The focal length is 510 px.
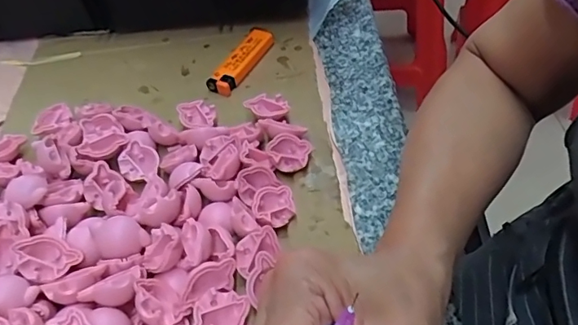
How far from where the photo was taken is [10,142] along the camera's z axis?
0.403 metres

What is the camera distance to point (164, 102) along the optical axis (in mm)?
447

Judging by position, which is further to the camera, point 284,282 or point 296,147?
point 296,147

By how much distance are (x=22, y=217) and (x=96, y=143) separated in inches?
3.25

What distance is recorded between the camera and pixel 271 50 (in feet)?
1.552

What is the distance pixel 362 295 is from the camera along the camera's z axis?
0.211m

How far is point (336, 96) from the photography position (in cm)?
43.2

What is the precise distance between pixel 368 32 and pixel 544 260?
0.257 meters

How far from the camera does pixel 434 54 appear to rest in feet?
4.834

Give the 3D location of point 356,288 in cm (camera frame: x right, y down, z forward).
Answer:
(2.8, 5.3, 21.3)

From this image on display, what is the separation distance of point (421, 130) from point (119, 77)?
0.282 metres

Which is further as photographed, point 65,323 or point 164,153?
point 164,153

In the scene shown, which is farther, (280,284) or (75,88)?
(75,88)

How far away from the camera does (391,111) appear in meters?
0.413

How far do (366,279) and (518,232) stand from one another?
0.860ft

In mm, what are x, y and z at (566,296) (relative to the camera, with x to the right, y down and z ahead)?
(177, 85, 325)

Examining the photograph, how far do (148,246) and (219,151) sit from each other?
0.088 metres

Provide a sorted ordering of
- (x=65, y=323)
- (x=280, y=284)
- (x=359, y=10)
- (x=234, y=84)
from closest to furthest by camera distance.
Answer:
(x=280, y=284), (x=65, y=323), (x=234, y=84), (x=359, y=10)

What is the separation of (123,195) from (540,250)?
305 millimetres

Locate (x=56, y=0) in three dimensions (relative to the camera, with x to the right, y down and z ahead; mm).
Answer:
(-232, -162, 503)

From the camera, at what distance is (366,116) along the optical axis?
0.412m

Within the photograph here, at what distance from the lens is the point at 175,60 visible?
1.563 feet

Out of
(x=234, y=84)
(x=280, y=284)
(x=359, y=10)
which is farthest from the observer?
(x=359, y=10)
